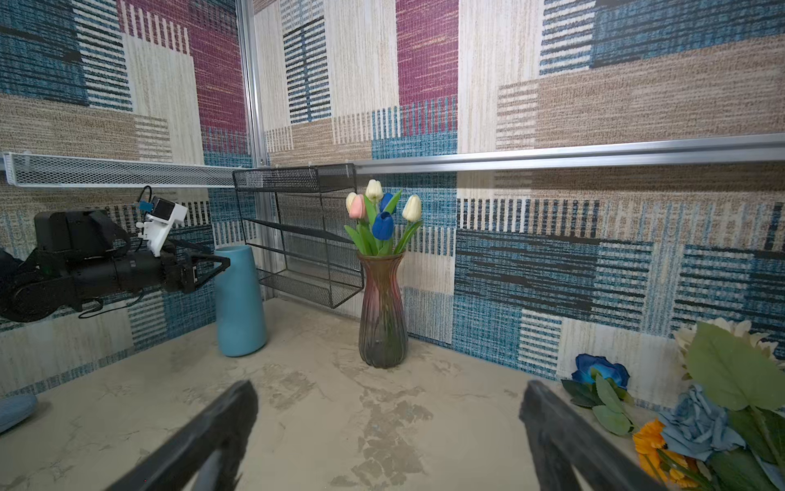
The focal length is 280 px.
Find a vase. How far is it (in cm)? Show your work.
Pixel: (382, 321)
Endpoints: (382, 256), (383, 367)
Size in pixels = sqrt((383 - 382)^2 + (367 - 256)^2) = 111 px
Actual size: about 21.1 cm
Depth = focal length * actual size / size in pixels = 280 * 21.1 / 111 = 53.2 cm
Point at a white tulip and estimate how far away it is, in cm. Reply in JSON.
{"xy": [412, 210], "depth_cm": 49.5}
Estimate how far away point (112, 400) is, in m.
0.480
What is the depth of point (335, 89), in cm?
69.3
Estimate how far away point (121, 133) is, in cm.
61.7
